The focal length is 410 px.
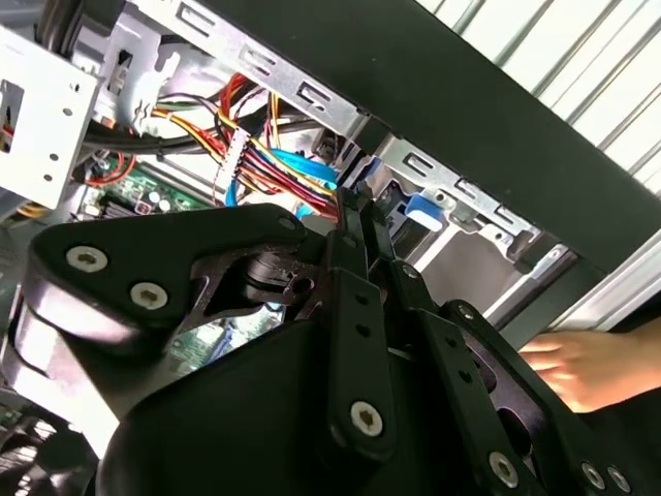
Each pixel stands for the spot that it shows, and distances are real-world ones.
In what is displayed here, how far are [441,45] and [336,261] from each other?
79 millimetres

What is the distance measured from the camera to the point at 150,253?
7.8cm

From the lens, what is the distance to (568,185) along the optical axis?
15.7 cm

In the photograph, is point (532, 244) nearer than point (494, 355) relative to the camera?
No

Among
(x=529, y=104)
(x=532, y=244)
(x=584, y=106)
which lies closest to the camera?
(x=529, y=104)

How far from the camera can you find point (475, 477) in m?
0.063

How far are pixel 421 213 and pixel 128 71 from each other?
18.9 cm

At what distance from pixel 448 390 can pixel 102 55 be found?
10.12 inches

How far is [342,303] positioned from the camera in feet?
0.289

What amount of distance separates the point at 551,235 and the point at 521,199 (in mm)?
24

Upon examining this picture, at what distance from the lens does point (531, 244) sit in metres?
0.177

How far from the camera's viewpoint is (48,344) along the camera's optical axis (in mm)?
70

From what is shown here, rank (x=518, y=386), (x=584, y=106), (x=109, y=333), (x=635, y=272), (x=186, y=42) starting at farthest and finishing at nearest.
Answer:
1. (x=635, y=272)
2. (x=584, y=106)
3. (x=186, y=42)
4. (x=518, y=386)
5. (x=109, y=333)

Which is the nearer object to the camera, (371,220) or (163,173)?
(371,220)

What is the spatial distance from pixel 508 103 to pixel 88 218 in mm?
301

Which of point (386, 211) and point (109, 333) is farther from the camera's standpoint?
point (386, 211)

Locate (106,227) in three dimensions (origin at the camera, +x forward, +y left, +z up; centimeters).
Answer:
(7.8, 4.3, 0.3)

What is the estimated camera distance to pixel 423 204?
0.576 feet

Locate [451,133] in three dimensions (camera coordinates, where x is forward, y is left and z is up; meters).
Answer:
(0.146, -0.044, 0.040)

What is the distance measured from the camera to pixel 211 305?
0.329 ft

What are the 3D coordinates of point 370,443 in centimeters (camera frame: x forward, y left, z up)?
(6.0, -0.6, -2.9)

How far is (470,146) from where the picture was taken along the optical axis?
0.148 m

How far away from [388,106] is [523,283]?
10.7 centimetres
